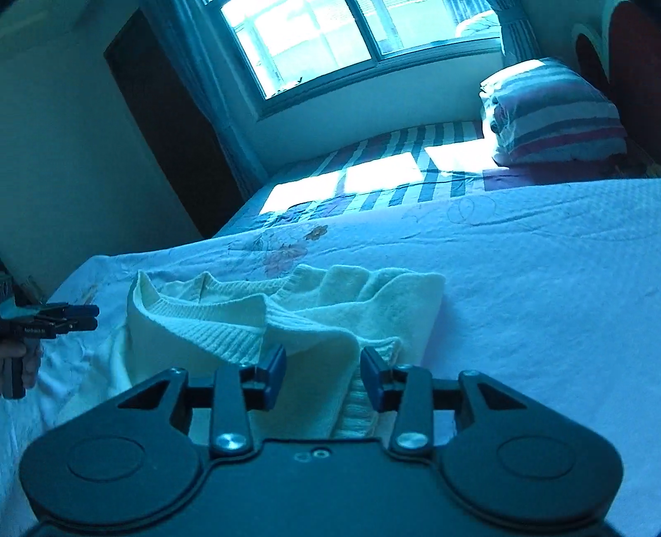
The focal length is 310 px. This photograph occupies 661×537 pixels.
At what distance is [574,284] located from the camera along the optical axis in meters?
0.152

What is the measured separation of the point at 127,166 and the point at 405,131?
226.0 centimetres

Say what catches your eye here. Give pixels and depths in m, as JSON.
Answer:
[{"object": "dark doorway", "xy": [165, 124], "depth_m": 2.030}]

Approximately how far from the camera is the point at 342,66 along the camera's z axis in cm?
154.6

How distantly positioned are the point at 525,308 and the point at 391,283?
9.3 cm

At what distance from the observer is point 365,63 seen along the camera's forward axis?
1.399m

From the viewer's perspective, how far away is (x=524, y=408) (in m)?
0.063

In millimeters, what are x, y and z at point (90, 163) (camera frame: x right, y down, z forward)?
(-1925, -983, 1860)

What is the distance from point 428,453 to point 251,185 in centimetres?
212.7

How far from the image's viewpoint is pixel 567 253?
0.564ft

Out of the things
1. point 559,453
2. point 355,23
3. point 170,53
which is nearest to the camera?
point 559,453

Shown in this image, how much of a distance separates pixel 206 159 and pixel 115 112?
111.3 cm

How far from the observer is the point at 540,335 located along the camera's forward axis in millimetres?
144

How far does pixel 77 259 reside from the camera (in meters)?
1.843

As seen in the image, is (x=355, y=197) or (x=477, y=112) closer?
(x=355, y=197)

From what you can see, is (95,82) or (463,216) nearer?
(463,216)

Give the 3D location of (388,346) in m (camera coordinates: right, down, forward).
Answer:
(0.035, 0.035, 0.161)

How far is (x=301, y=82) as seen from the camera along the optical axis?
169.3 cm
